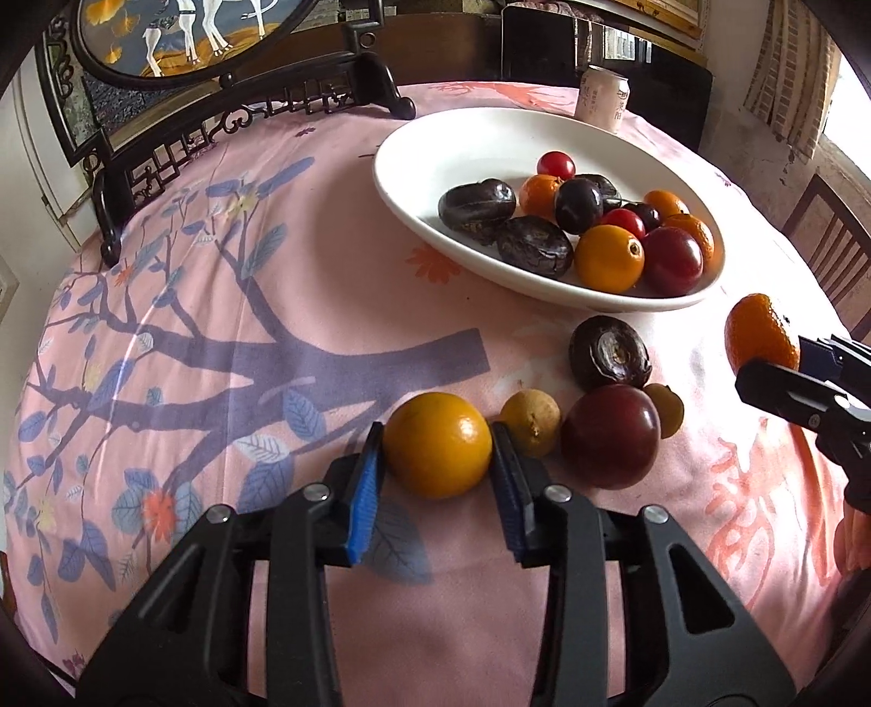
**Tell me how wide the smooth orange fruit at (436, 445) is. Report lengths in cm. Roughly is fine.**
That'd be about 3 centimeters.

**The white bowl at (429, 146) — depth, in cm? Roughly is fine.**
Roughly 23 centimeters from the viewpoint.

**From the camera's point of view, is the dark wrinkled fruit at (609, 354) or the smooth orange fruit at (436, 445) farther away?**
Farther: the dark wrinkled fruit

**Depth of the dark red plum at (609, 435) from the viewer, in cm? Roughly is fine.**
Maybe 10 centimeters.

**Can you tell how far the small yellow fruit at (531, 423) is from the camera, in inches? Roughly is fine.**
The small yellow fruit at (531, 423) sits about 4 inches away.

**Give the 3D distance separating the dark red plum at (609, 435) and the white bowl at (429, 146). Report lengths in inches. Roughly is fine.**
I get 9 inches.

